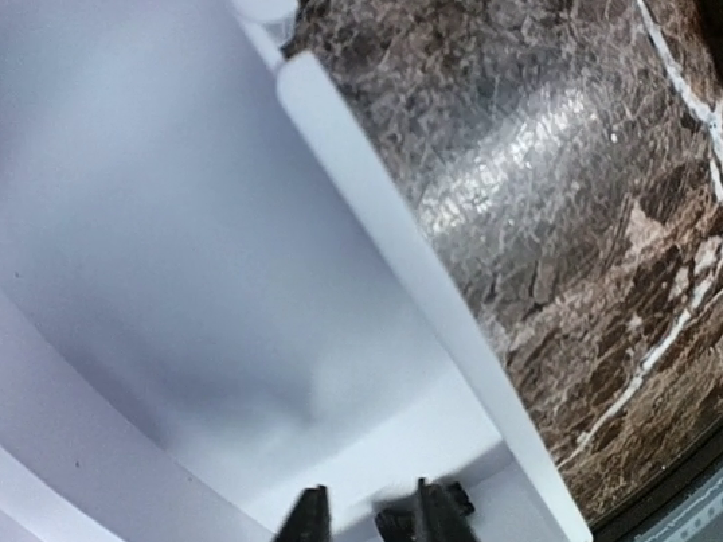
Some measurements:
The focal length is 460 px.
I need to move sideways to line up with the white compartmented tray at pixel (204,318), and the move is 0.036 meters to the left.
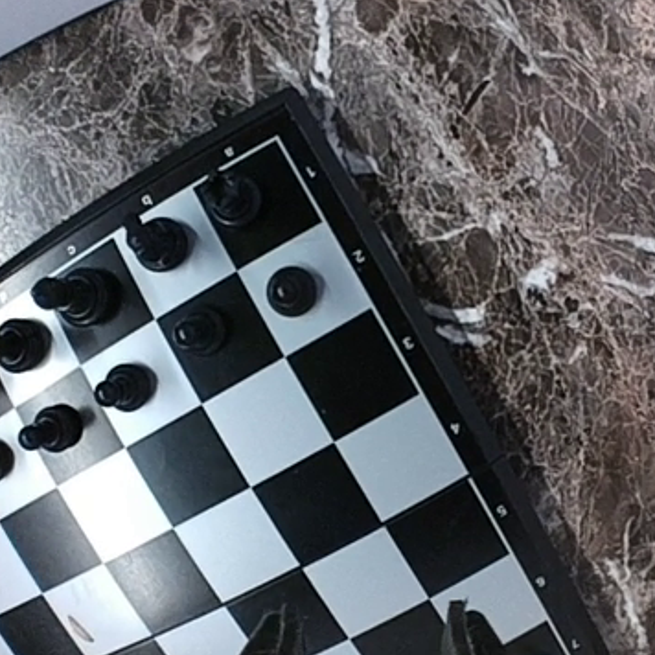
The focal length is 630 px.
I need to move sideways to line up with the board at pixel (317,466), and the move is 0.018 meters to the left.
